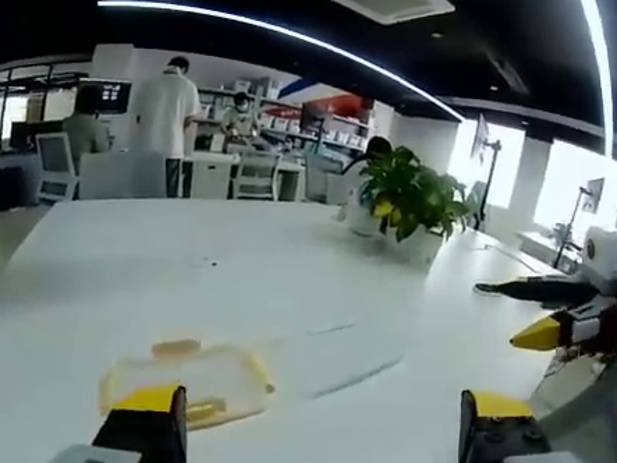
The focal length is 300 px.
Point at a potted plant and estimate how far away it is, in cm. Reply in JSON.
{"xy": [418, 202], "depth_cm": 80.9}
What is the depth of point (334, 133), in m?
6.555
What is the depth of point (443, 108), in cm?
580.3
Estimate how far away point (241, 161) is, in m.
3.046
